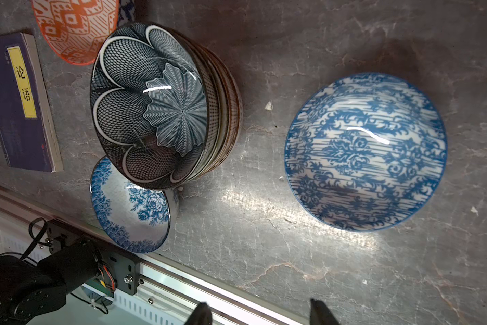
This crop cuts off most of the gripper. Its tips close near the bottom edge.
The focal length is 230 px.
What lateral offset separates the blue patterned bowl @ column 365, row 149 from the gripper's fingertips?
right 103 mm

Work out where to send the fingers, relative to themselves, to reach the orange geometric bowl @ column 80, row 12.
left 213 mm / up 137 mm / forward 264 mm

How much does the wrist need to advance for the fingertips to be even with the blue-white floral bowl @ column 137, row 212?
211 mm

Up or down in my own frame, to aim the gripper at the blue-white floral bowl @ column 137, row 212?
down

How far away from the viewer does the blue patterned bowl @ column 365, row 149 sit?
224 mm

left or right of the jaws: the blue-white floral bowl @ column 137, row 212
left

